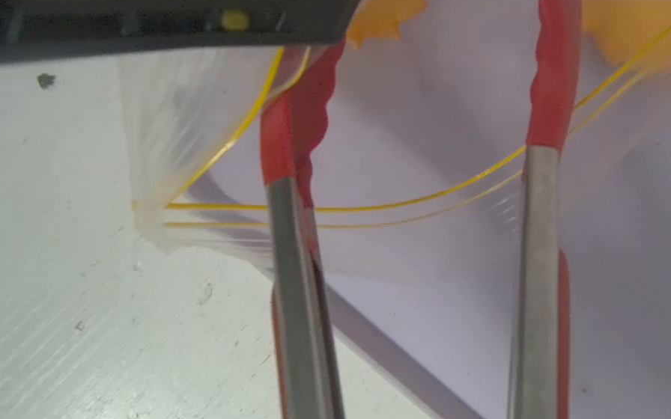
> Estimate how far from the lens point [56, 148] is. Measure in m. Number only.
0.212
> Estimate how far from the lens point [419, 379] is. Measure in m. Number only.
0.201
> Estimate how far from the lens point [179, 358] is. Measure in m. Number only.
0.206
> Estimate how far from the lens point [273, 375] is. Measure in m. Number only.
0.204
